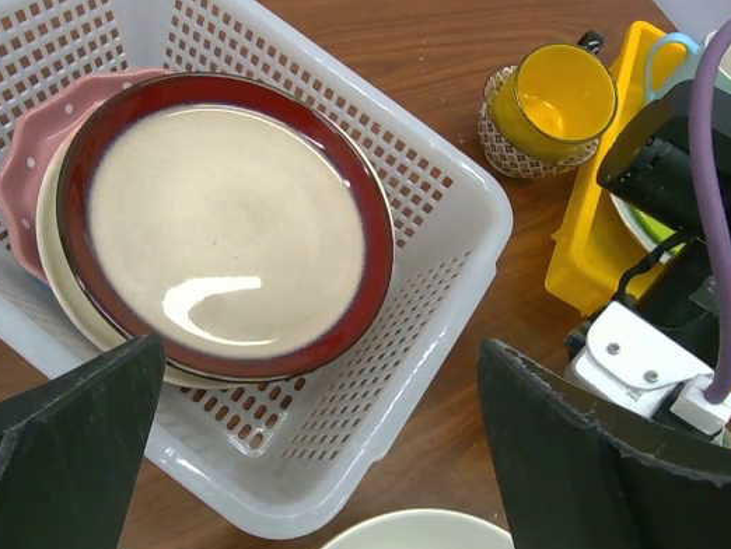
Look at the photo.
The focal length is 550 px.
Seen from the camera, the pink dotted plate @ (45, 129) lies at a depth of 35.7 cm.
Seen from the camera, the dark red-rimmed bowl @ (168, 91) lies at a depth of 33.7 cm.
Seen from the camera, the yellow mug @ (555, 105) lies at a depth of 48.7 cm.
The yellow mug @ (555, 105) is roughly 9.8 cm across.
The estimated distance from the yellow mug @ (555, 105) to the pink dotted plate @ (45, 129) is 41.0 cm.
